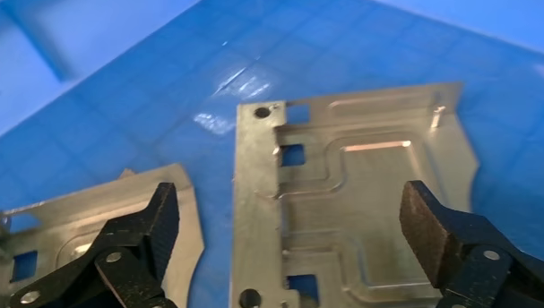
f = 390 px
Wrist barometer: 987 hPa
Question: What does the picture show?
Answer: Two silver stamped metal parts lie on a shiny blue surface, with dark gripper fingers at the bottom of the view.

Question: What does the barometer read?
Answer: 987 hPa

Question: Would the spot at x=406, y=52 be farther from the viewpoint than the spot at x=506, y=185?
Answer: yep

Question: Distance of the spot at x=274, y=69 from camera < 60 cm?
Answer: yep

Question: Compared to the silver stamped sheet-metal plate at pixel x=346, y=212, how much farther from the lens is the spot at x=421, y=77?
Answer: 8.3 cm

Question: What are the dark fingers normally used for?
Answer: Gripping and holding objects

